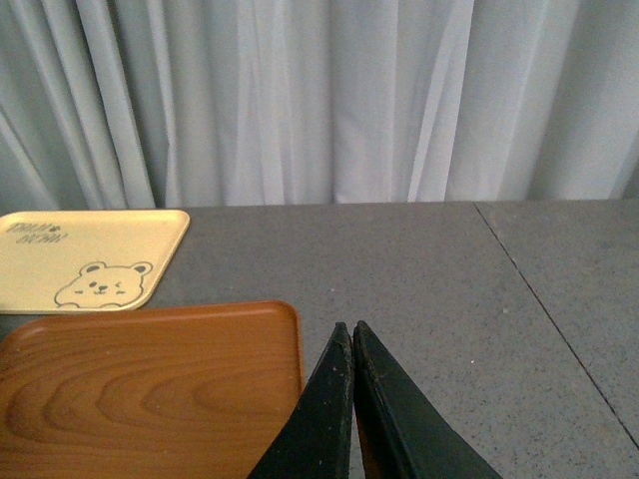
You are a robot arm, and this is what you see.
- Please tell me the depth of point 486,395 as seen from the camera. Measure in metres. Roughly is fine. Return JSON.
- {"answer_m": 0.36}
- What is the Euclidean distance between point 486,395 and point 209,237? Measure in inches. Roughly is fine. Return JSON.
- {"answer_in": 17}
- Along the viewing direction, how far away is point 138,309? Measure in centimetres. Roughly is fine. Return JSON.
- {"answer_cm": 44}
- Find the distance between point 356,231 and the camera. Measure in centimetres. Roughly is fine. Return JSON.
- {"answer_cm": 60}
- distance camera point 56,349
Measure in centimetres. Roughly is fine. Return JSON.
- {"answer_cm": 41}
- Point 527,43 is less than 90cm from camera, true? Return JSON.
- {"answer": true}
